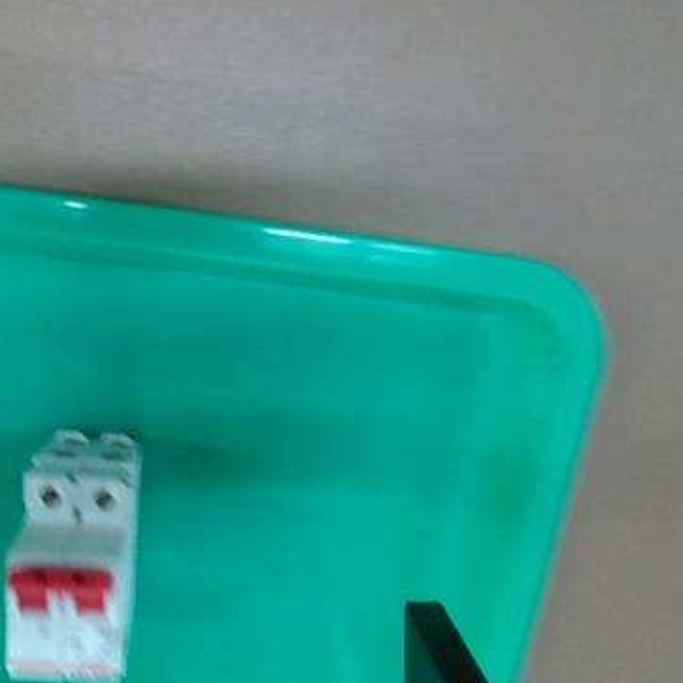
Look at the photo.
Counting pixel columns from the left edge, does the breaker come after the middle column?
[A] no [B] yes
A
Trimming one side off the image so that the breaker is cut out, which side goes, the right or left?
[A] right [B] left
B
